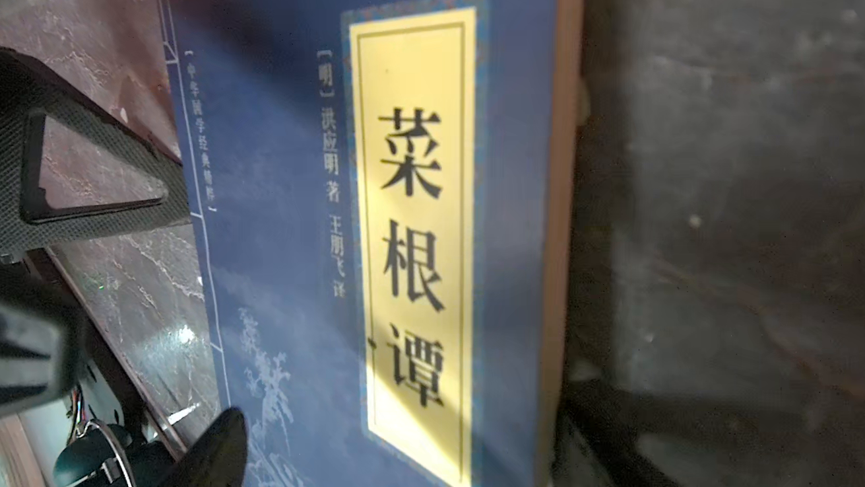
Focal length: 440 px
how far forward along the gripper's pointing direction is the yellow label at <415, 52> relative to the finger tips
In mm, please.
about 21 millimeters
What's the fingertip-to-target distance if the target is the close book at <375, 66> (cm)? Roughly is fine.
about 7 centimeters
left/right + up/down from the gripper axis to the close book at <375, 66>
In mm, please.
left: 4 millimeters / up: 68 millimeters
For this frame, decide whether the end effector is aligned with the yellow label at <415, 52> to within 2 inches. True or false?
false
